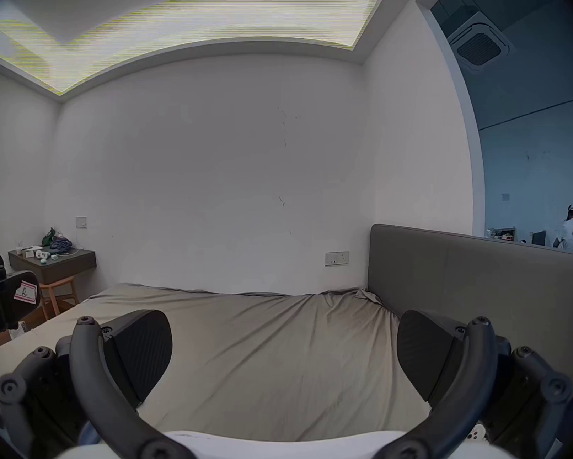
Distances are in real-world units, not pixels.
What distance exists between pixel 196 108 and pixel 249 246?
107.9 centimetres

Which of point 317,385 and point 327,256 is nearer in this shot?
point 317,385

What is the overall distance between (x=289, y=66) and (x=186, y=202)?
1292 mm

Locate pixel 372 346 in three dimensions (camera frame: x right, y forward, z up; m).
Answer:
(0.382, 0.755, -0.523)

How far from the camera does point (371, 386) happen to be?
20.54 inches

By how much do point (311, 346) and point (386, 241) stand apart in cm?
76.2

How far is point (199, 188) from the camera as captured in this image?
127.2 cm

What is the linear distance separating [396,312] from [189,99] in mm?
1982

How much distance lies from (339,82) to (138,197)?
1.78m

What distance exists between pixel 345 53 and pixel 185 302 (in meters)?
2.18

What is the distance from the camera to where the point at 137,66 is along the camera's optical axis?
1006 millimetres

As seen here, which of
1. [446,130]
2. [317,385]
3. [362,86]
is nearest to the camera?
[317,385]

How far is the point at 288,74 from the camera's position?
1233 millimetres

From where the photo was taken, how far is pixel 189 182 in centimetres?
126.1

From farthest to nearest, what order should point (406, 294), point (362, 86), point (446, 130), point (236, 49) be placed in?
point (362, 86)
point (236, 49)
point (406, 294)
point (446, 130)

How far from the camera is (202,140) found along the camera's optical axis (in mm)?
1237

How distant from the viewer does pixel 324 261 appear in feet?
4.60

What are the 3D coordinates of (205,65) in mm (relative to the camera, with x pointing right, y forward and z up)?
(-639, 1159, 1283)

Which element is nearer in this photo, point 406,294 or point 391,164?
point 406,294

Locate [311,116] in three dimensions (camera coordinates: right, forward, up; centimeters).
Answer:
(18.5, 128.7, 79.9)

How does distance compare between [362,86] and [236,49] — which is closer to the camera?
[236,49]

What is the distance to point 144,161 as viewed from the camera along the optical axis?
120.6cm

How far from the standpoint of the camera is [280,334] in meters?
0.89
